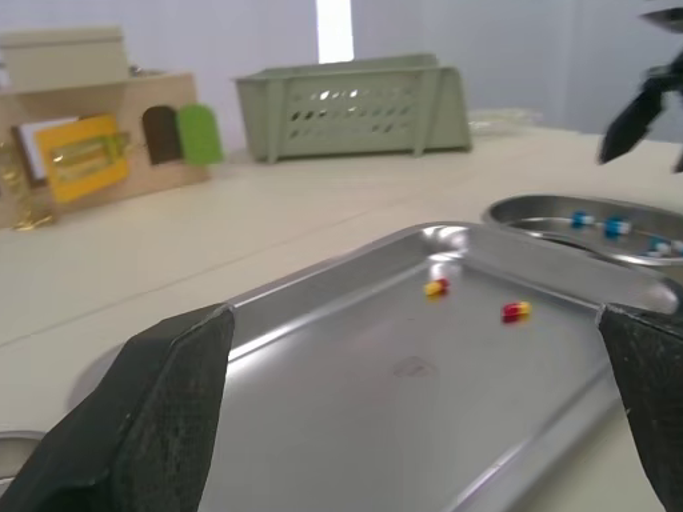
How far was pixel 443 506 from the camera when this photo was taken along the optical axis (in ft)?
0.639

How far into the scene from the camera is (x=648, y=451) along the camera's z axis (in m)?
0.081

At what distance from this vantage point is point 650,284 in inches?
11.59

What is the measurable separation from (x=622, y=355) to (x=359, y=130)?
0.665 m

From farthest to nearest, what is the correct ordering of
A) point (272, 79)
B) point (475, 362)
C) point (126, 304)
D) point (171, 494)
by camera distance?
point (272, 79), point (126, 304), point (475, 362), point (171, 494)

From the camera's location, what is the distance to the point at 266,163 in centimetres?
75.5

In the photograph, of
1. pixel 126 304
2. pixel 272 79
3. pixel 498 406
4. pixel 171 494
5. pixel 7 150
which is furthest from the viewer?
pixel 272 79

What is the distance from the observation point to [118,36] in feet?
1.837

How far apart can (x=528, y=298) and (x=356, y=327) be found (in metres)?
0.115

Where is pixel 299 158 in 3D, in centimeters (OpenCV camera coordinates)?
(-5.9, -13.9, 75.8)

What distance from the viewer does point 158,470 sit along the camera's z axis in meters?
0.066

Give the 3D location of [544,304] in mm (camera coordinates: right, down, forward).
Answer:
(129, 31, 327)

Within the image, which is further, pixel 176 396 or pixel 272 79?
pixel 272 79

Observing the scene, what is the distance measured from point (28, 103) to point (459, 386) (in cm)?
53.9

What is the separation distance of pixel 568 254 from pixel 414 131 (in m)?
0.416

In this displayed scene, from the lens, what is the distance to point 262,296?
1.059 feet

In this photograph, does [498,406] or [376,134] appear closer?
[498,406]

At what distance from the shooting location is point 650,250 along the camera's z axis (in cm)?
38.4

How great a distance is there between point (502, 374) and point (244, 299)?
15.4 cm

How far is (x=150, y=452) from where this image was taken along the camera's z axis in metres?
0.064

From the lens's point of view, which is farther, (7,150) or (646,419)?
(7,150)

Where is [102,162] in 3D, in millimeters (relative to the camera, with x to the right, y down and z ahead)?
(-268, -105, 609)

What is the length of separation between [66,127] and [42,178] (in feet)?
0.216
